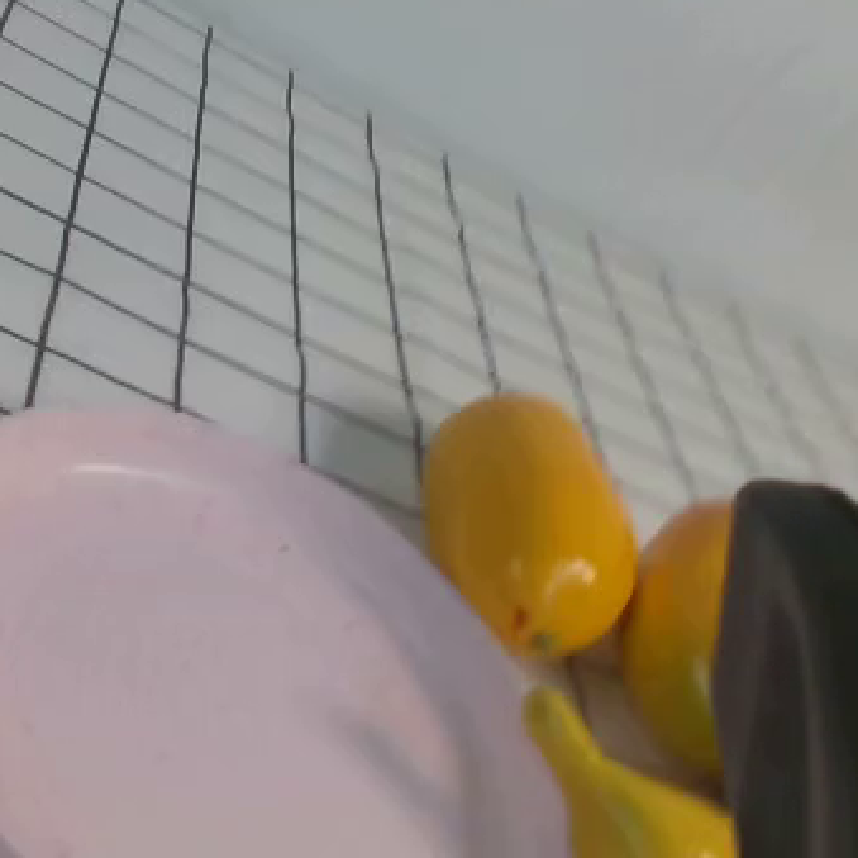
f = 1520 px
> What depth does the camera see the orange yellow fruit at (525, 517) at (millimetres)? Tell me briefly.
Around 469mm.
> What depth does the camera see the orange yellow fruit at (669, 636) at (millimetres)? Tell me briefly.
About 468mm from the camera.
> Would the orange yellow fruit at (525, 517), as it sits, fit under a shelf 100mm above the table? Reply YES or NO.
YES
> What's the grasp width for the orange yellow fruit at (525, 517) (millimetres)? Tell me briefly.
Just about 60mm.
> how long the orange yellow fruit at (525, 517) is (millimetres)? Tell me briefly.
88mm or so.
